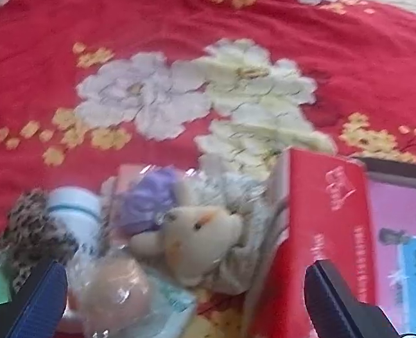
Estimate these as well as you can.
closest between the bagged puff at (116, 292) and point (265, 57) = bagged puff at (116, 292)
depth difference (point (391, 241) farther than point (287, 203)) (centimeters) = 8
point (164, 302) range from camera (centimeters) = 27
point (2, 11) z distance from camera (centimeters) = 57
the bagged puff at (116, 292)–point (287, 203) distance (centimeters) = 13
